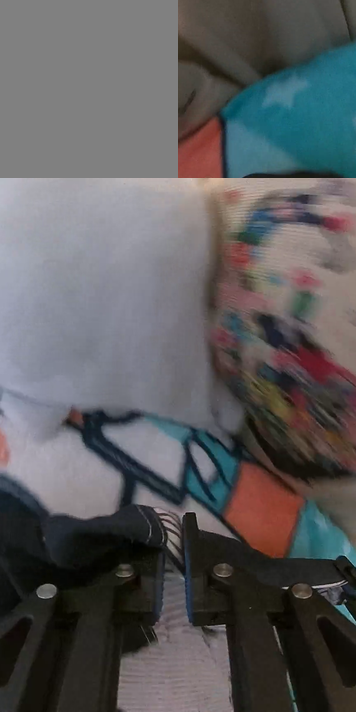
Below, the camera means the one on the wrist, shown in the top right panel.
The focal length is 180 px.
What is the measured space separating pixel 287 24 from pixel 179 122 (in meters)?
0.179

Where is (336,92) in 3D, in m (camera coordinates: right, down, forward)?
(0.073, 0.000, 0.183)

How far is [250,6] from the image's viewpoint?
0.589ft

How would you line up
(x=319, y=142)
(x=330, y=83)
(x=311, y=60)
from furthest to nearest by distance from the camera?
(x=311, y=60) > (x=330, y=83) > (x=319, y=142)

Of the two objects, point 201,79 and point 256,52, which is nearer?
point 201,79

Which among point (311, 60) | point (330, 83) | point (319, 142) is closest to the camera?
point (319, 142)

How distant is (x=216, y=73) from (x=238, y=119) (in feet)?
0.205

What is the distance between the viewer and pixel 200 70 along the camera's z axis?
0.627 ft

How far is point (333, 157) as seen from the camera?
0.152 m

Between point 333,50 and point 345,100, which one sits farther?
point 333,50

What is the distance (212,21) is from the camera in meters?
0.170

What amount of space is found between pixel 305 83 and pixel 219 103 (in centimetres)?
10.9

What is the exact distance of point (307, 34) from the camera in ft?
0.744

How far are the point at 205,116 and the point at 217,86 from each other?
45mm

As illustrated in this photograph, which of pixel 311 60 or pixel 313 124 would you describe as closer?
pixel 313 124

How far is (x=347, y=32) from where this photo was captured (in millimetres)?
233

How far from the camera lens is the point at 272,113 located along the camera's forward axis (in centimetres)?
20.0

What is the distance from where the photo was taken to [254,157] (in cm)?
18.1

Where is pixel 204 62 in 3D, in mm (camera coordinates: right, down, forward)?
(-68, -32, 196)

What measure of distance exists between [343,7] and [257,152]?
0.207 m

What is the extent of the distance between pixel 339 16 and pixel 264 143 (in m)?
0.184

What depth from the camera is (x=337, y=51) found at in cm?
20.8

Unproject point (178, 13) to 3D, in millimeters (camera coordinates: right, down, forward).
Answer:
(-73, -73, 141)
